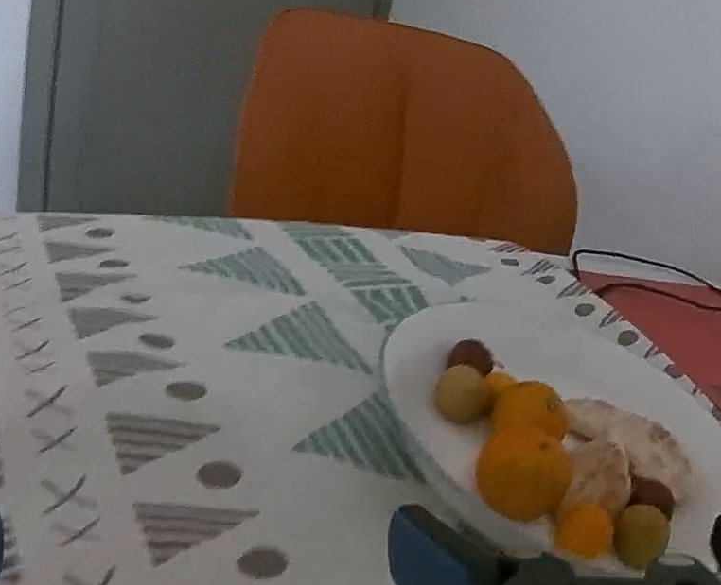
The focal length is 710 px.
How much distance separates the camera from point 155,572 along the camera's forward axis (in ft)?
0.732

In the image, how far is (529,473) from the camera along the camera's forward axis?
0.919 feet

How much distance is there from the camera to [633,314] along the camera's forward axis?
598 mm

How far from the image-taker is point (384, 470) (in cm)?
30.6

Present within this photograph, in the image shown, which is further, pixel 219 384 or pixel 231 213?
pixel 231 213

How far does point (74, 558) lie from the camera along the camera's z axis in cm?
21.6

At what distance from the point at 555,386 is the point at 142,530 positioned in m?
0.247

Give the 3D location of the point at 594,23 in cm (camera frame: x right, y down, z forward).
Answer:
(44.4, -48.5, 117.1)

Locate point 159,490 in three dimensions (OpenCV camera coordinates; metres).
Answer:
(-0.077, 0.077, 0.258)

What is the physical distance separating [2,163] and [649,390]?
1.539 m

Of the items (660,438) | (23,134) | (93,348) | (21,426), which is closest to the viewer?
(21,426)

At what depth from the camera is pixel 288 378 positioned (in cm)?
34.7

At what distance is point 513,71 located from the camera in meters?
0.905

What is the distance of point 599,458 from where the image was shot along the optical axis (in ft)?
1.063

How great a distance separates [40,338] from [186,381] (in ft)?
0.254

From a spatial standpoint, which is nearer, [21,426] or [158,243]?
[21,426]

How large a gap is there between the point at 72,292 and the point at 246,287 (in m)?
0.105

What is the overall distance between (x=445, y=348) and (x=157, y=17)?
141.1cm

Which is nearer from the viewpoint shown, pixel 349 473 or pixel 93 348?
pixel 349 473

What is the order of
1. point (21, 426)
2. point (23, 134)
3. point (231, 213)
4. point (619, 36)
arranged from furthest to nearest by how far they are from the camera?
point (23, 134) → point (619, 36) → point (231, 213) → point (21, 426)

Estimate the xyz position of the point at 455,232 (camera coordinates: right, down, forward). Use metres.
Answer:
(0.122, -0.077, 0.890)

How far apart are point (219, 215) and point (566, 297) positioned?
137.5 cm

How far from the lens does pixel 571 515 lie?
280mm
